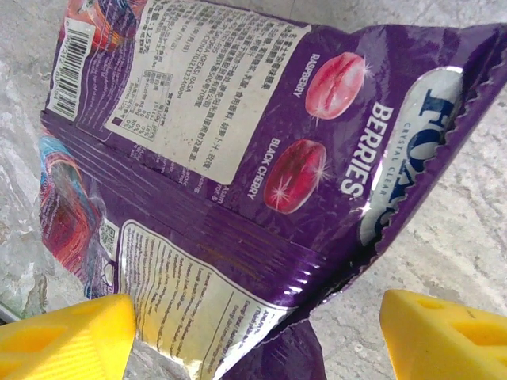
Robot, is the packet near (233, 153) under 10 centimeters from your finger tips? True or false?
True
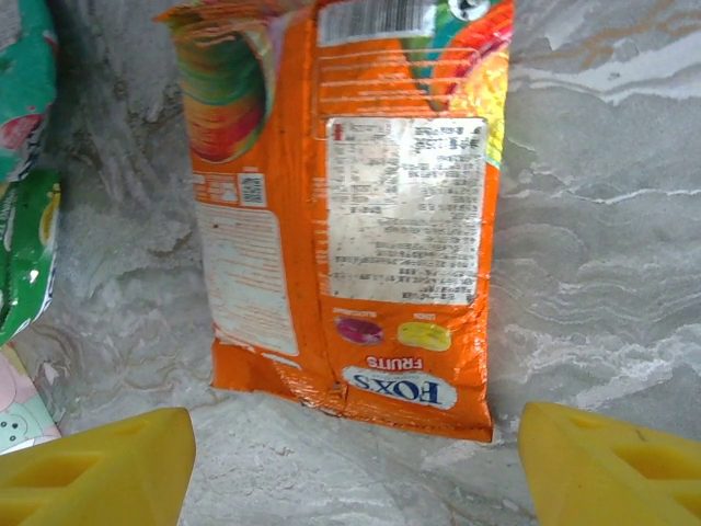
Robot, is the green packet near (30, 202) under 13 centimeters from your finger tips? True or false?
False
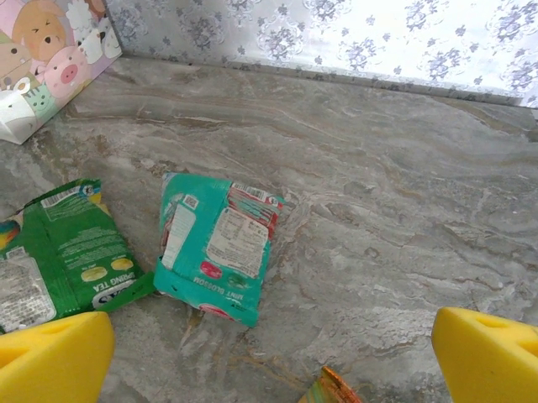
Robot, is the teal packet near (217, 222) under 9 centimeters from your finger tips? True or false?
False
